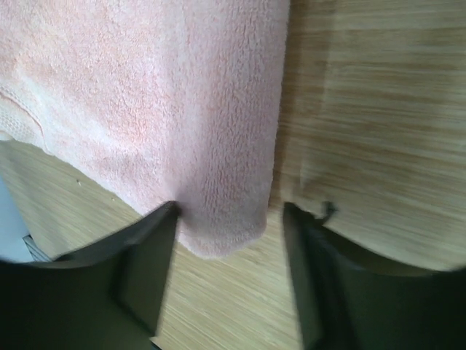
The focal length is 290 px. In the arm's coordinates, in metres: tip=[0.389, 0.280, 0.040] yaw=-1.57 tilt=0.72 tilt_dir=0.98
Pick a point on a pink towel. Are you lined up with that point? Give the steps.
Pink towel: at (151, 94)
Spot straight below the gripper: (228, 209)
Error right in the image ≈ -0.052 m
Error up in the image ≈ 0.051 m
Image right, in the arm's axes = (cos(yaw), sin(yaw)) = (cos(-1.57), sin(-1.57)) = (0.001, -1.000)
Image up, in the arm's axes = (-sin(yaw), cos(yaw)) = (1.000, 0.001)
Move = error right · image right + error up · image up = -0.052 · (0.001, -1.000) + 0.051 · (1.000, 0.001) = (0.051, 0.052) m
Target = tip + move = (0.389, 0.280) + (0.051, 0.052) = (0.440, 0.332) m
Distance to move = √(0.051² + 0.052²) = 0.073 m
Lined up (within 0.02 m)? 0.073 ≥ 0.02, so no
